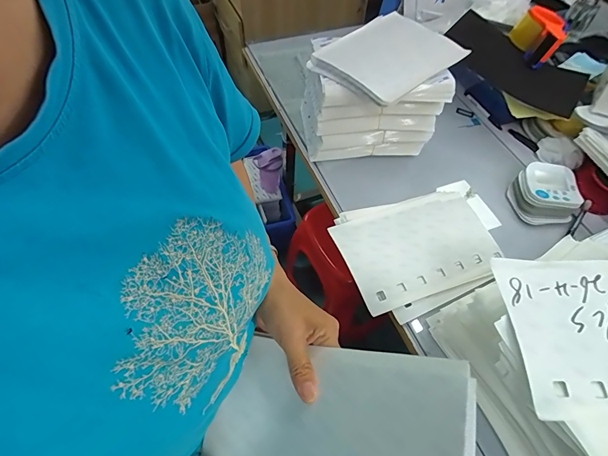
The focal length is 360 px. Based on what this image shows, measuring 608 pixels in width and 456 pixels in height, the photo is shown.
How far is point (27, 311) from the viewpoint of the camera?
177 mm

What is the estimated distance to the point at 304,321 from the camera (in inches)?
13.45

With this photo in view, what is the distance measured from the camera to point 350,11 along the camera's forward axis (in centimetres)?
146.9

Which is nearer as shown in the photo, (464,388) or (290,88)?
(464,388)

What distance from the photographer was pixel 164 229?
0.755 ft

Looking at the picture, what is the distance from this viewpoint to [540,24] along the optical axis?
73.7 centimetres

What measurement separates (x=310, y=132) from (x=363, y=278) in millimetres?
335

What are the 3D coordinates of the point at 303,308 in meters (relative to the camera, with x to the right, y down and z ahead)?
(-0.001, 0.077, 0.349)

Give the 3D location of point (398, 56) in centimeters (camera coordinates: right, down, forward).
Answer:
(15.8, -28.7, 60.9)

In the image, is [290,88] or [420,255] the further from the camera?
[290,88]

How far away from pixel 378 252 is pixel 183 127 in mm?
420

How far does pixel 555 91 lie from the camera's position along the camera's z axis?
74.2 centimetres

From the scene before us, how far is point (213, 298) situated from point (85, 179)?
0.11m

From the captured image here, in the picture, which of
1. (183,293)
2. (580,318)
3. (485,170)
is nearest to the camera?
(183,293)

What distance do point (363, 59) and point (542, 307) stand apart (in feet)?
1.46

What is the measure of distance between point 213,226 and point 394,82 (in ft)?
1.40

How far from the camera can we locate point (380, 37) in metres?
0.64

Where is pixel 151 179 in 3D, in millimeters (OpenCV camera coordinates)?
(-94, -30, 225)

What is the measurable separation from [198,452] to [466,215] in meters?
0.55

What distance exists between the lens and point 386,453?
0.26 meters

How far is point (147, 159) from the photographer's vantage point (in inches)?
8.77

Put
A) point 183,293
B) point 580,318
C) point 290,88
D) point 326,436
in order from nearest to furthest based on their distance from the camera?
point 183,293 < point 326,436 < point 580,318 < point 290,88

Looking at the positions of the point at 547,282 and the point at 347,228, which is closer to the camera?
the point at 547,282
